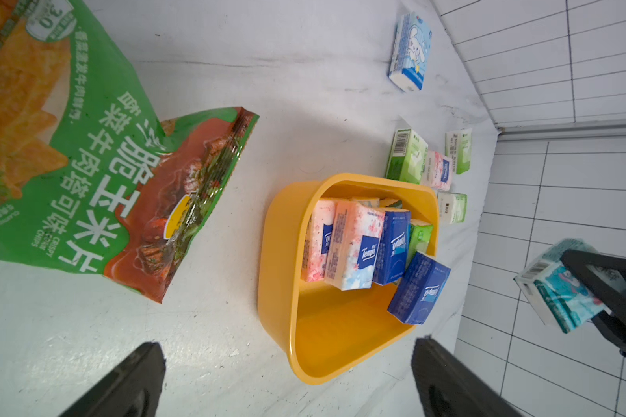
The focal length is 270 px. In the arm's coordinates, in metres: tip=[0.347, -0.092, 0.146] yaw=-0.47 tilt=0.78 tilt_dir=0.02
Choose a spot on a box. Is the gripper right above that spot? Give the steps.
Box: at (421, 287)
Where the gripper would land: (175, 266)
Gap right in the picture ~ 0.234 m
Gap up in the picture ~ -0.061 m
Picture right, in the arm's axes = (cos(yaw), sin(yaw)) = (cos(-0.47), sin(-0.47)) = (0.892, -0.453)
Picture up, in the arm's axes = (-sin(yaw), cos(yaw)) = (0.453, 0.892)
Move = gap right * picture right + gap up * picture up = 0.234 * (0.892, -0.453) + (-0.061) * (0.453, 0.892) = (0.181, -0.160) m
Target = tip + move = (0.347, -0.092) + (0.181, -0.160) = (0.528, -0.252) m
Length of the move = sqrt(0.181**2 + (-0.160)**2) = 0.242 m
Lined up (within 0.02 m)? 0.242 >= 0.02, so no
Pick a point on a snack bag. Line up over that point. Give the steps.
Snack bag: at (40, 169)
Where the gripper would land: (175, 266)
Gap right in the picture ~ -0.060 m
Gap up in the picture ~ 0.061 m
Picture right, in the arm's axes = (cos(yaw), sin(yaw)) = (cos(-0.47), sin(-0.47)) = (0.892, -0.453)
Picture up, in the arm's axes = (-sin(yaw), cos(yaw)) = (0.453, 0.892)
Move = gap right * picture right + gap up * picture up = -0.060 * (0.892, -0.453) + 0.061 * (0.453, 0.892) = (-0.026, 0.082) m
Target = tip + move = (0.347, -0.092) + (-0.026, 0.082) = (0.321, -0.010) m
Length of the move = sqrt((-0.026)**2 + 0.082**2) = 0.086 m
Already lined up (within 0.02 m)? 0.086 >= 0.02, so no
